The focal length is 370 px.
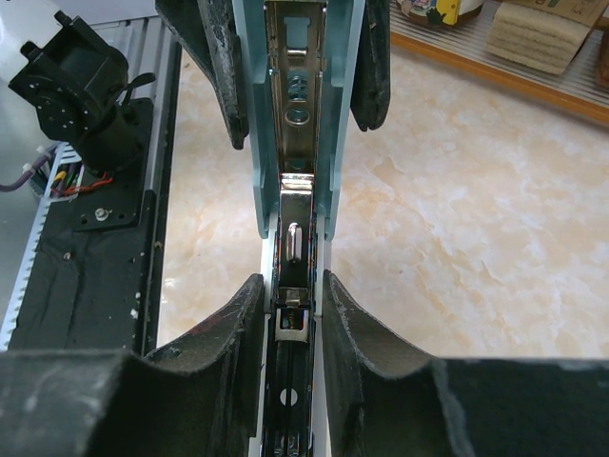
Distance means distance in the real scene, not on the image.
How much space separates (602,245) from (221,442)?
0.406 metres

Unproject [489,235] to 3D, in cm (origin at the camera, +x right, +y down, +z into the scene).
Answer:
(17.9, 0.4, 35.9)

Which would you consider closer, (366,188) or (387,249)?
(387,249)

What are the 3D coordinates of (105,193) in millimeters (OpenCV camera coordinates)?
(-220, -42, 410)

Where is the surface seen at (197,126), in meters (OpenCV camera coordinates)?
(-0.135, -0.133, 0.469)

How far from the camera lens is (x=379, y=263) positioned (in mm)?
353

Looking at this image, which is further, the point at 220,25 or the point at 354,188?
the point at 354,188

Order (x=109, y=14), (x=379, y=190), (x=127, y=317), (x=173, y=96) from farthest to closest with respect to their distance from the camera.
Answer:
(x=109, y=14), (x=173, y=96), (x=379, y=190), (x=127, y=317)

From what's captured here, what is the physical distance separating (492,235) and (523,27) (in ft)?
0.846

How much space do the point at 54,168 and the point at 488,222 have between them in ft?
1.629

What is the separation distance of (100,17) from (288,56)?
66.7cm

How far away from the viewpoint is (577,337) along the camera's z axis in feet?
1.001

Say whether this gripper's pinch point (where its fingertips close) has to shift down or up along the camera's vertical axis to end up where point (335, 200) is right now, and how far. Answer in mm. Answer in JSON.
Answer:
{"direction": "up", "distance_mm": 31}

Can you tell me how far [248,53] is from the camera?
89 mm

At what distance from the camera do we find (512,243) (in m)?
0.353

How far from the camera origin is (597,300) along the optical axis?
0.319 m

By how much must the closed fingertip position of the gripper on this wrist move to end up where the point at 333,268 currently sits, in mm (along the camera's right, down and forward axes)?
(31, 15, 206)

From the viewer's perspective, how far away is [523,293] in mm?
328

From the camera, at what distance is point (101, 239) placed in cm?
38.5

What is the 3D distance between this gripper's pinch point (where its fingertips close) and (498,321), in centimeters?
24.5

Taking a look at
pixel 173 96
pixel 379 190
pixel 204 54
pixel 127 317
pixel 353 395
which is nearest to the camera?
pixel 353 395

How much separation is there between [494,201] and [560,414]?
1.279 feet

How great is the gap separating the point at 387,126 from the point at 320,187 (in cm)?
34.5

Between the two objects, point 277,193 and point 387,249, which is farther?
point 387,249

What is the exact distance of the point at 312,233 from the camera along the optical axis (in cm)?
13.3

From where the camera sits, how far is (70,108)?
0.323m

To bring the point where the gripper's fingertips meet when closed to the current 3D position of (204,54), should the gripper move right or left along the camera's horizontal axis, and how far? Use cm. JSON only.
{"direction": "left", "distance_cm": 2.8}
